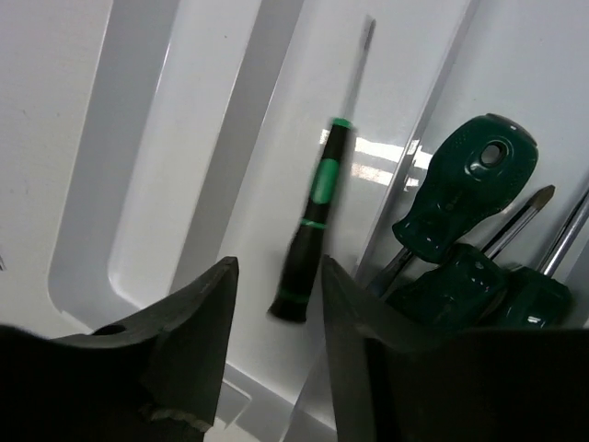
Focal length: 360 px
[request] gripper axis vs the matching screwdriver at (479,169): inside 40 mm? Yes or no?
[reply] No.
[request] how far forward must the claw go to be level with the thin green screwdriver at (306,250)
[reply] 0.7 in.
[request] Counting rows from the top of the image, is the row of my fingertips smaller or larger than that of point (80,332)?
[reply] Smaller.
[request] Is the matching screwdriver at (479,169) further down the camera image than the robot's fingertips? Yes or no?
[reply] No.
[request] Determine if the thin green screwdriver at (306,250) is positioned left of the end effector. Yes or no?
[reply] No.
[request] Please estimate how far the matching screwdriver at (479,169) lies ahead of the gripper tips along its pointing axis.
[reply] 0.6 in.
